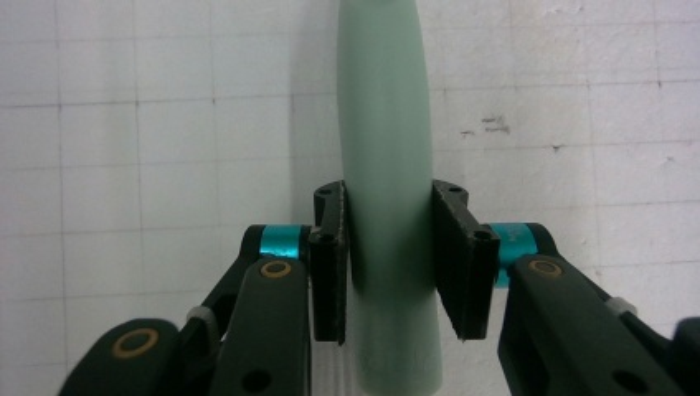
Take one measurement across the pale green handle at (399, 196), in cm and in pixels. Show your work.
True span ≈ 1.9 cm
Edges: (349, 199), (430, 195)
Span in the image = √((430 - 349)² + (199 - 195)²) = 81 px
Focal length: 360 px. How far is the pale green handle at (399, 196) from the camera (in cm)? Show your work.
Depth = focal length · true span / span in the image = 360 · 1.9 / 81 = 8.4 cm
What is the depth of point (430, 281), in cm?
8.4
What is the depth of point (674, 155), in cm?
11.6
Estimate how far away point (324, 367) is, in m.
0.111
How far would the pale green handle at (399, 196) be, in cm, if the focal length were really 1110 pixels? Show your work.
Depth = focal length · true span / span in the image = 1110 · 1.9 / 81 = 26.0 cm
